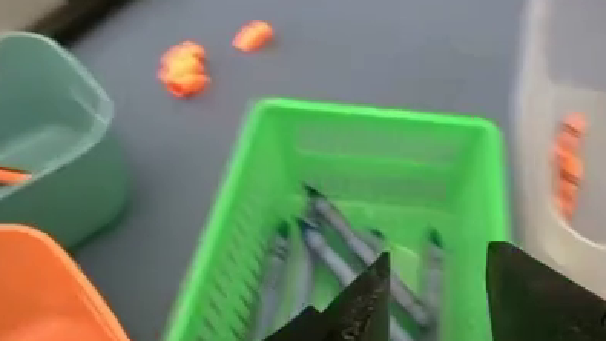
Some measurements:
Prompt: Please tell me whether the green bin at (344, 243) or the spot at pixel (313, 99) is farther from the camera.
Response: spot at pixel (313, 99)

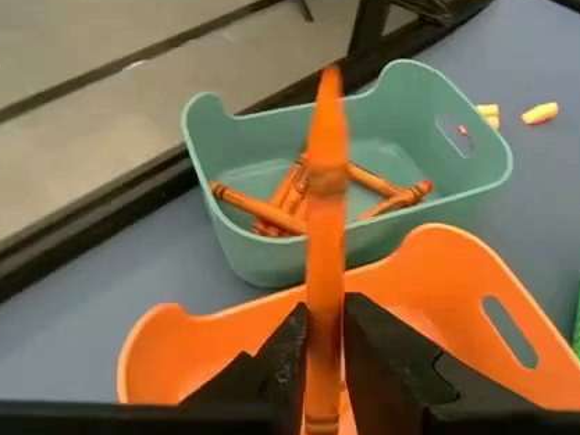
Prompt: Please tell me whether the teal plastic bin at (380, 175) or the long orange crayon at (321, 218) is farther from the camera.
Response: teal plastic bin

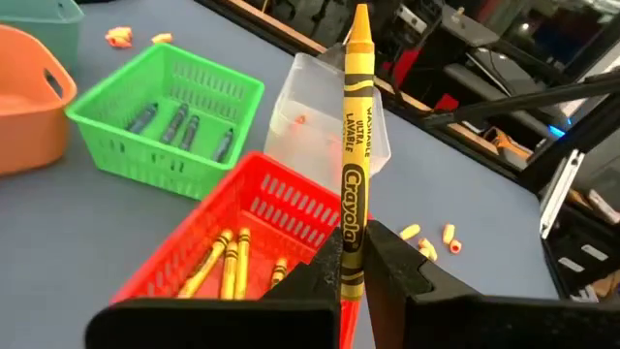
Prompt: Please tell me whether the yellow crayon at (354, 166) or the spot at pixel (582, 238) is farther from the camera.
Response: spot at pixel (582, 238)

